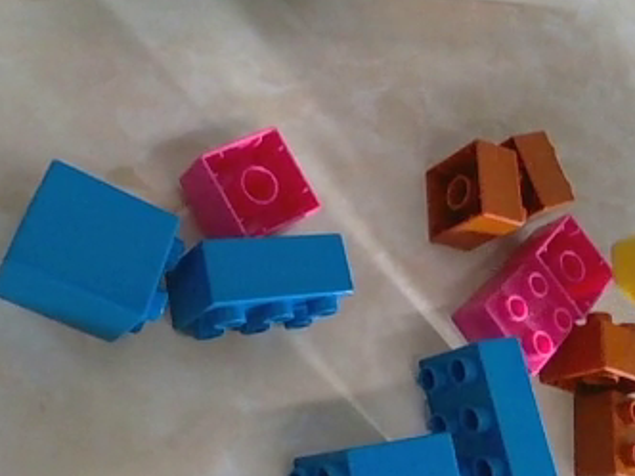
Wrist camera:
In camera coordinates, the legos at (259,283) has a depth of 216 mm.
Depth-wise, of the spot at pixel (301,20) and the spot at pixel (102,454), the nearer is the spot at pixel (102,454).
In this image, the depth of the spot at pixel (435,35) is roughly 341 mm.
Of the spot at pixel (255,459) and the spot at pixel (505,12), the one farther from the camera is the spot at pixel (505,12).
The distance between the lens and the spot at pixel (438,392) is 263 mm.
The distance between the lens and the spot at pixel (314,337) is 256 mm.
